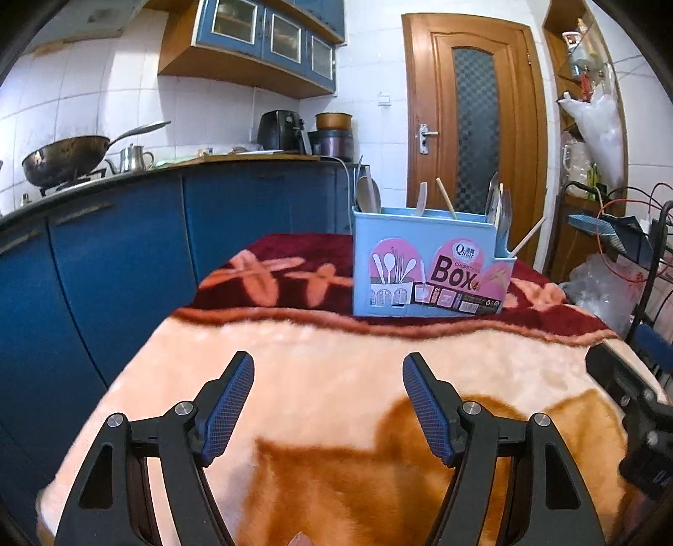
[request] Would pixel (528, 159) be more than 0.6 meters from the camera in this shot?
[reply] Yes.
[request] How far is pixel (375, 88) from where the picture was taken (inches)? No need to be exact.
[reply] 50 inches.
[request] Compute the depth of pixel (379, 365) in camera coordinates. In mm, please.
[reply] 196 millimeters.
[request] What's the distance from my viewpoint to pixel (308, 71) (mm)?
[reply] 1094 millimeters.
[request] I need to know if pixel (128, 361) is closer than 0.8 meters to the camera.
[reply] Yes.
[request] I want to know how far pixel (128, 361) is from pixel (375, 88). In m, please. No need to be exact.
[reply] 1.84 meters.
